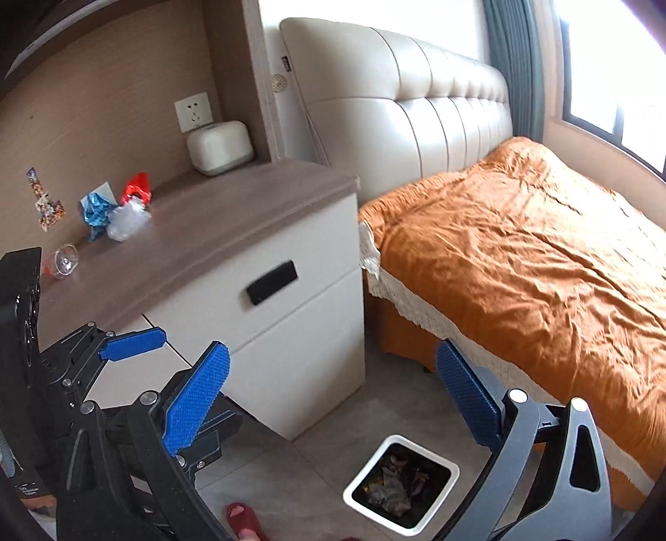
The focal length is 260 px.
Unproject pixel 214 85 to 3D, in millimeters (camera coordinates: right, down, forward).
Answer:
(-284, -454, 444)

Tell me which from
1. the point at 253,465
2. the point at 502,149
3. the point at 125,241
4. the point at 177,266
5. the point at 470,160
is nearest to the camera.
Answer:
the point at 177,266

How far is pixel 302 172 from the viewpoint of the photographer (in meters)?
0.37

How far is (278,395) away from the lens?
48.2 cm

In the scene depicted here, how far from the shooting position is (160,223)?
12.56 inches

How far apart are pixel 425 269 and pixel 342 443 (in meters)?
0.63

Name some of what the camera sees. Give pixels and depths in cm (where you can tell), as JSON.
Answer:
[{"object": "cream box", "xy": [219, 147], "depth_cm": 40.4}, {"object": "red slipper", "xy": [244, 519]}, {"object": "wall socket", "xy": [192, 111], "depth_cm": 44.5}, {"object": "small clear cup", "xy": [67, 259]}, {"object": "orange cover", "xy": [520, 258], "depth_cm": 54.7}, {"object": "red wrapper", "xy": [137, 187], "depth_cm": 34.5}]

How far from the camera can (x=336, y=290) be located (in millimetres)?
438

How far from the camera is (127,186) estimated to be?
335mm

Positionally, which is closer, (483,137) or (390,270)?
(390,270)

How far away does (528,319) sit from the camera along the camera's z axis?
0.43 meters

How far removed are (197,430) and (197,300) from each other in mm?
223

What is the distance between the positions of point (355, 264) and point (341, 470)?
2.273 ft

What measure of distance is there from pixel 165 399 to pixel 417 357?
31.45 inches

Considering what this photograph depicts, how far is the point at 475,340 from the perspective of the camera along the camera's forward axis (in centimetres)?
49.7

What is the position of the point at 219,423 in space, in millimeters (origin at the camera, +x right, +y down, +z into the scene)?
(-58, 77, 106)

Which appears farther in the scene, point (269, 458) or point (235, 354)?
point (269, 458)

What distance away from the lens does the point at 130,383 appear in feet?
0.77
